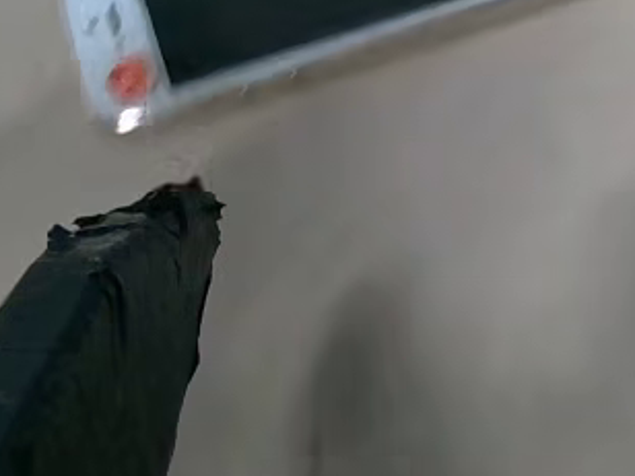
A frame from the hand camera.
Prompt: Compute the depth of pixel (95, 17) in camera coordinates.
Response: About 0.168 m

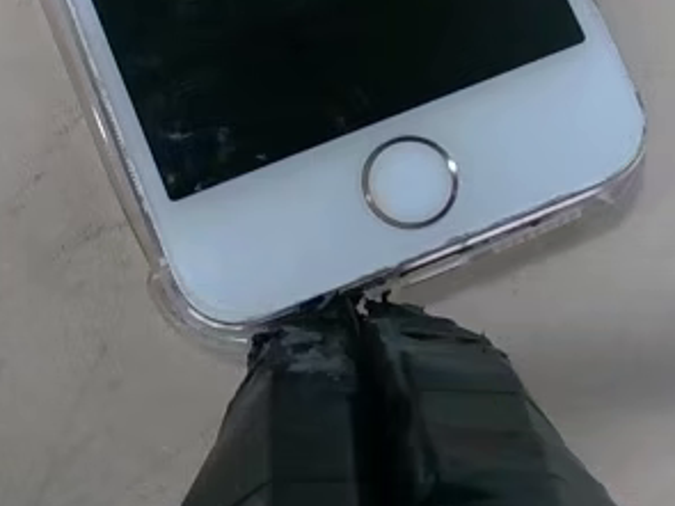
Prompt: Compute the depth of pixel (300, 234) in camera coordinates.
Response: About 0.099 m

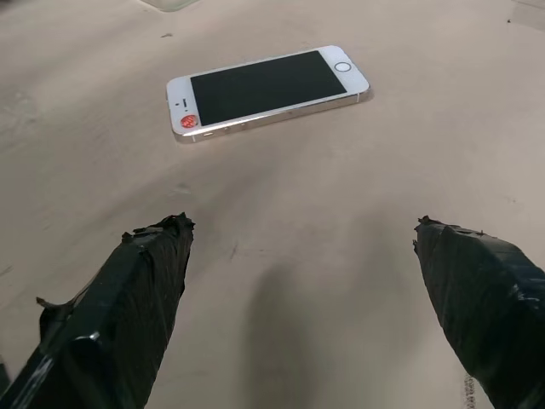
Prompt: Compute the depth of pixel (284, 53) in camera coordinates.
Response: About 0.230 m

